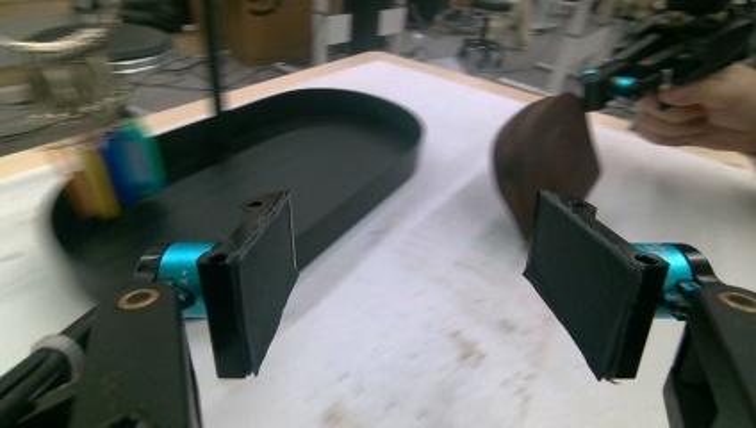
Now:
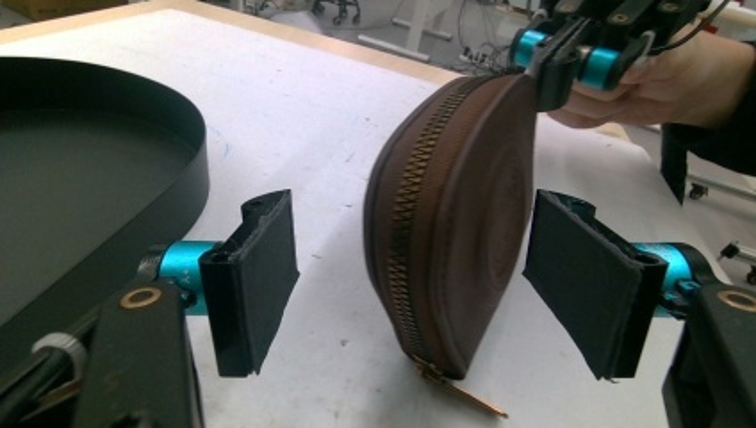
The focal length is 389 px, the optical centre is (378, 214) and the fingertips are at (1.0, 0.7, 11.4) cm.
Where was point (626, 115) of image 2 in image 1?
[709, 140]
